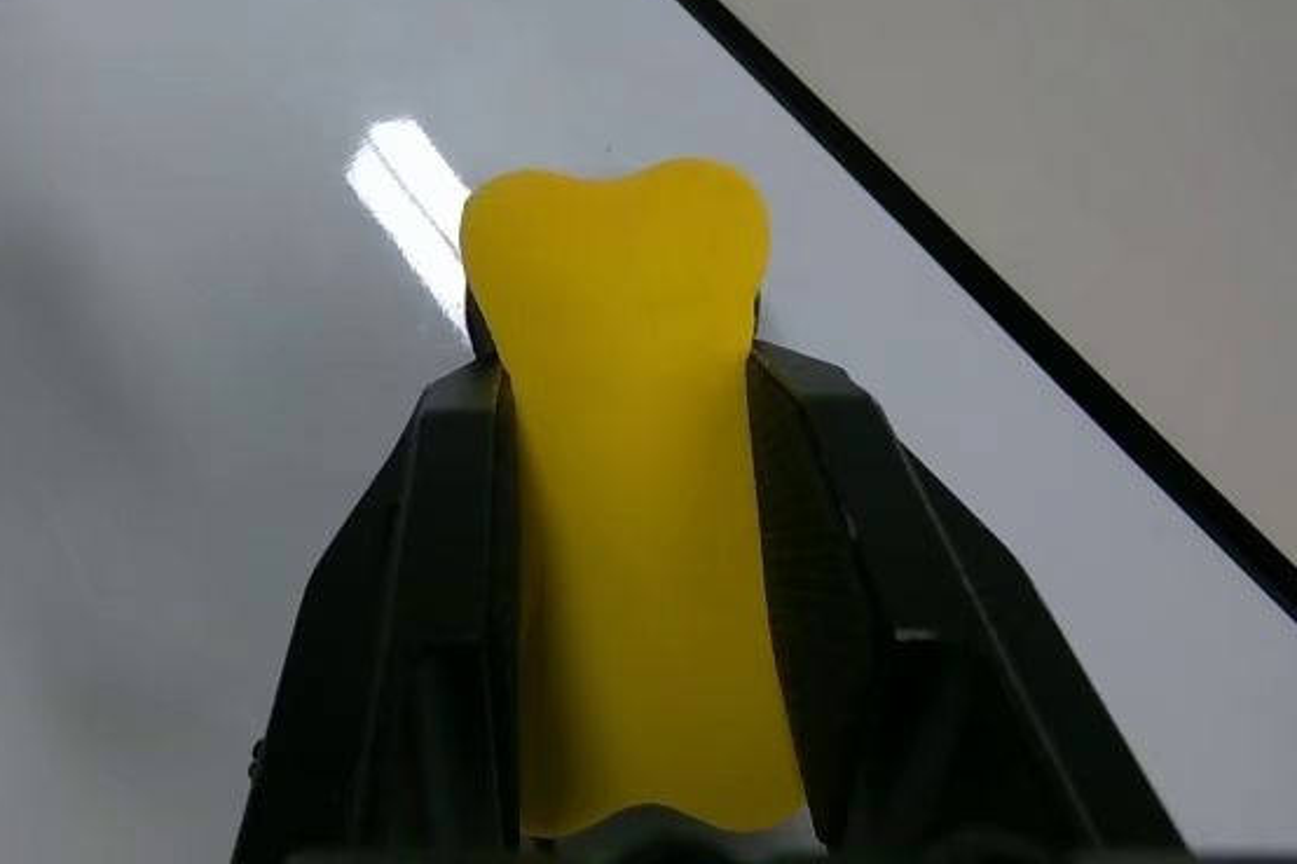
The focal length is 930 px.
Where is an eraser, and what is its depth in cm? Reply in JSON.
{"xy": [630, 492], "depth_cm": 9.0}
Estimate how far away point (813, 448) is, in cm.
7.4
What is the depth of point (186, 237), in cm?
13.6
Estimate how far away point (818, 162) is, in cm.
13.3
